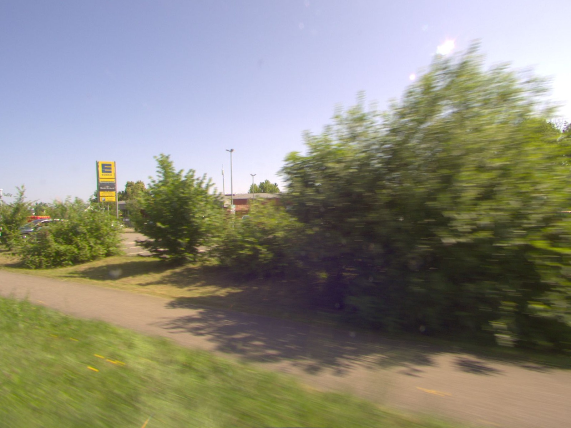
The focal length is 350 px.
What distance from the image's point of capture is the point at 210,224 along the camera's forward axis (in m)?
9.98

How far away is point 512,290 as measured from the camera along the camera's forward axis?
4778 millimetres

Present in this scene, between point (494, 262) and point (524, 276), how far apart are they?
1.42ft

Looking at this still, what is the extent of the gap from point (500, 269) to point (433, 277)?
107cm

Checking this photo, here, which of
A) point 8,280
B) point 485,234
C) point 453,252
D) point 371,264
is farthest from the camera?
point 8,280

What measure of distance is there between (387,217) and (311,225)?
141 centimetres

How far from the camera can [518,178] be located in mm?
4766

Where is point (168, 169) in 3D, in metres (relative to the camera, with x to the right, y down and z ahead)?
(-3.63, -1.34, 10.98)

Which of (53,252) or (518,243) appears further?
(53,252)

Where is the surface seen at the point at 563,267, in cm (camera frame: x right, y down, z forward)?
(381, 70, 471)

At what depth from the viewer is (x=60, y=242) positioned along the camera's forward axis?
13874 millimetres

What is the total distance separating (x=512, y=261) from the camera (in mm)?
4818

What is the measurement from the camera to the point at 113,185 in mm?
41988

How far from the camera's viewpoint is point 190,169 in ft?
35.2

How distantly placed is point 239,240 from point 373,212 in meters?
4.59

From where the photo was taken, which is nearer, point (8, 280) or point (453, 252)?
point (453, 252)

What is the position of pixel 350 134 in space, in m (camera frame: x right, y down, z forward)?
(1.08, -1.26, 5.77)

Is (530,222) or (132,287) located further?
(132,287)

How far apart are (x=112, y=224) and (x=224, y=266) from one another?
751 centimetres

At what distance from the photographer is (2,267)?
12.6m

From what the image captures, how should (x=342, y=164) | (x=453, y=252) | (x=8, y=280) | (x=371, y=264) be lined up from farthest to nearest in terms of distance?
1. (x=8, y=280)
2. (x=342, y=164)
3. (x=371, y=264)
4. (x=453, y=252)

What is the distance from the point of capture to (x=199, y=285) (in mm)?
9208

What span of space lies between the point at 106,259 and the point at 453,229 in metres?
13.7
